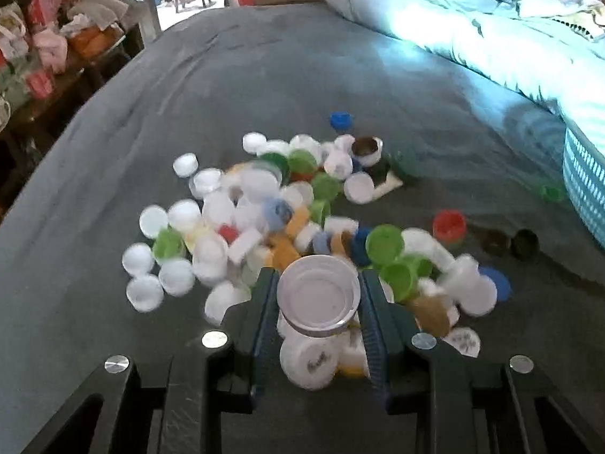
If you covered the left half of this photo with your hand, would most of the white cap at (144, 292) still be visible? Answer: no
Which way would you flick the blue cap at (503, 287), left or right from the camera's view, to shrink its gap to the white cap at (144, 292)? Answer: left
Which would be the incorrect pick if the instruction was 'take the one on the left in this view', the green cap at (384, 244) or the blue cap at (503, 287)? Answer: the blue cap
